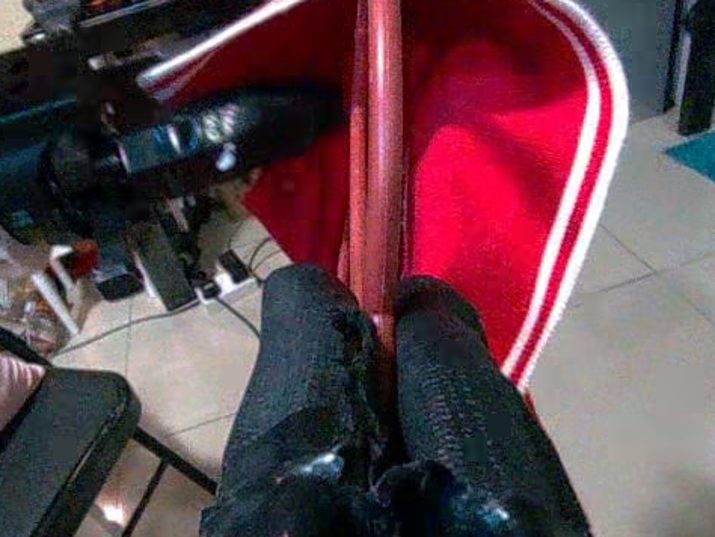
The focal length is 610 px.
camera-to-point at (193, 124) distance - 0.158 metres.
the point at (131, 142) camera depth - 0.160 metres.
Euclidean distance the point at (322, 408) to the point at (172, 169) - 0.117 metres.
